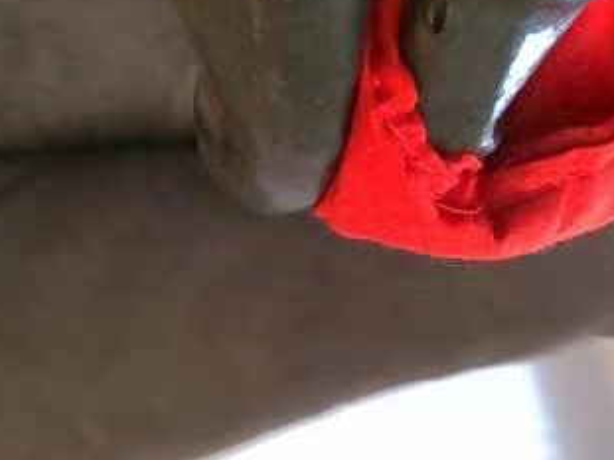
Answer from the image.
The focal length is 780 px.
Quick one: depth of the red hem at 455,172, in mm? about 71 mm
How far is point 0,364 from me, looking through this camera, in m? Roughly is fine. about 0.44 m
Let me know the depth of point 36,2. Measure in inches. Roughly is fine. about 18 in
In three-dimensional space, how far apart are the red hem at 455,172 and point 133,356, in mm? about 420 mm
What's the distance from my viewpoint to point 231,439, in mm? about 522 mm
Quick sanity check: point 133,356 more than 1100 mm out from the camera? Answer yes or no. no
